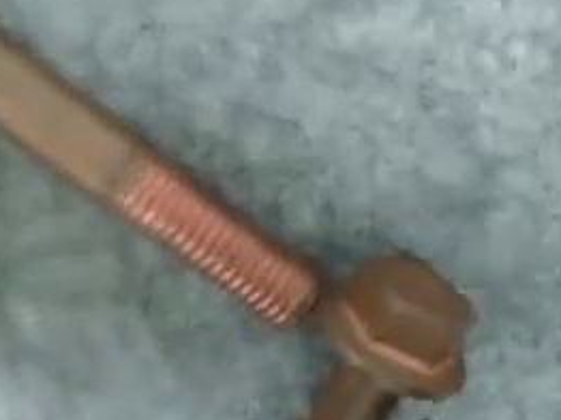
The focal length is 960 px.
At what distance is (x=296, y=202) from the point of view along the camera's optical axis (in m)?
0.125

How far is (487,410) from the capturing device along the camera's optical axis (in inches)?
5.20

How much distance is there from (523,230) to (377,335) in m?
0.026

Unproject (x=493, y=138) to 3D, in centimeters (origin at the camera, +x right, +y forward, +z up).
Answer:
(2.7, 12.1, 0.9)

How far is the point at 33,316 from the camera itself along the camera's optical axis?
13.2 cm

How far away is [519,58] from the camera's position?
11.8 cm

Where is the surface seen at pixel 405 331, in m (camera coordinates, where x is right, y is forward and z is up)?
(0.015, 0.112, -0.014)

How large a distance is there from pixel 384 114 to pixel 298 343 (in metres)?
0.033

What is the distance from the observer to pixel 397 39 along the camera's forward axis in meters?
0.118

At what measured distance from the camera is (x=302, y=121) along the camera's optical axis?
122 millimetres

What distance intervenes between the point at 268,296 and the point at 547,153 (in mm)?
39

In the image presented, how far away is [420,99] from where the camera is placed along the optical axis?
0.120 m

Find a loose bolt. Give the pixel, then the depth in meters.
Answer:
(9, 101), 0.113 meters

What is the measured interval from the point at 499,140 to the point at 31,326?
2.64 inches

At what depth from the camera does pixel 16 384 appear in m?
0.135
